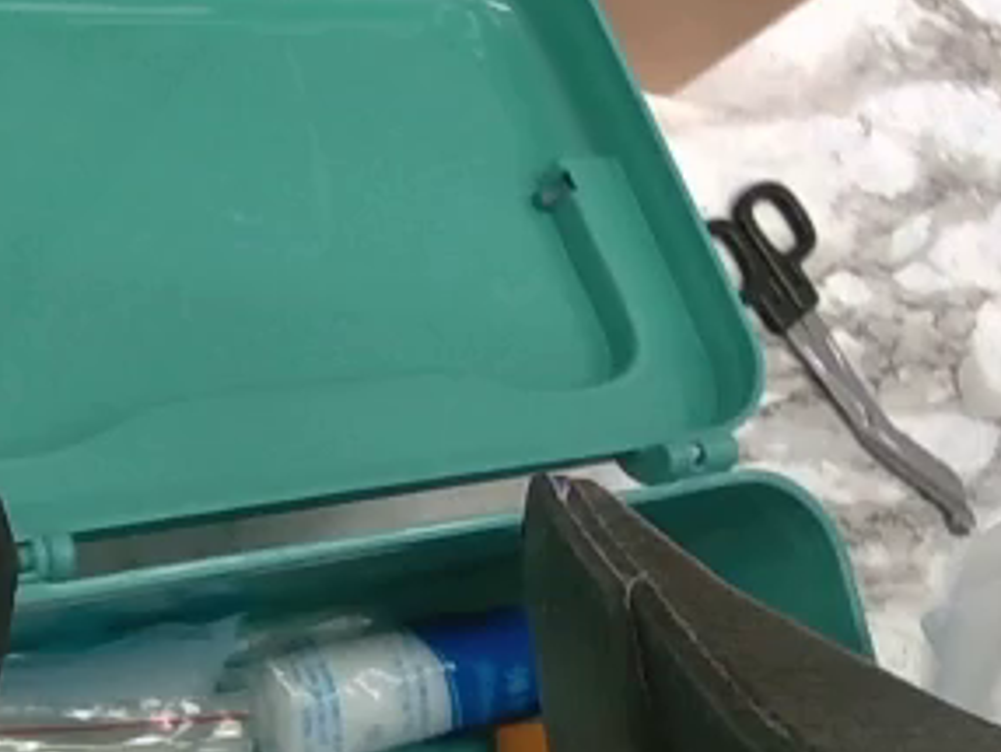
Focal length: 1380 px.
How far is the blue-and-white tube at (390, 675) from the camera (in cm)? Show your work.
True size ≈ 3.0 cm
Edges: (381, 631), (405, 748)
Size in pixels = √((405 - 381)² + (748 - 631)²) = 119 px
Depth = focal length × true size / size in pixels = 1380 × 3.0 / 119 = 34.8 cm
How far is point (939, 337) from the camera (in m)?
0.509
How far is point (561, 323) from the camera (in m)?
0.330
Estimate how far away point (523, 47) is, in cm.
36.8
